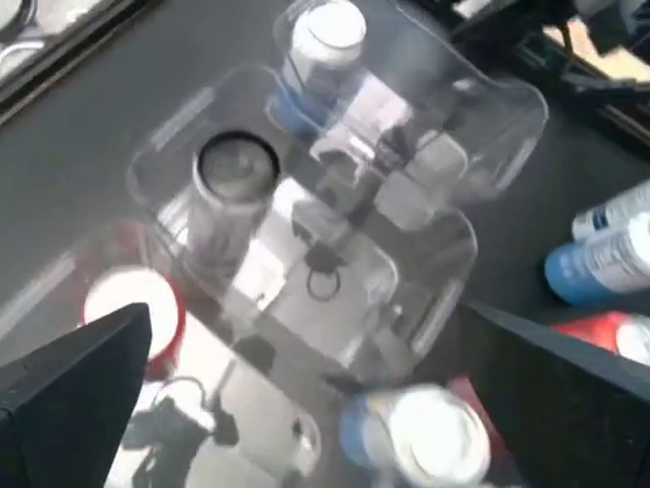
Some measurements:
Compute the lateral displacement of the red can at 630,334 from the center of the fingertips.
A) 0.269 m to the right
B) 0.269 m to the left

A

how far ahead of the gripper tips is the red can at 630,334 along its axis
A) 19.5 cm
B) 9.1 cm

A

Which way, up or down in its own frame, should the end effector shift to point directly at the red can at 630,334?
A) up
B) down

B

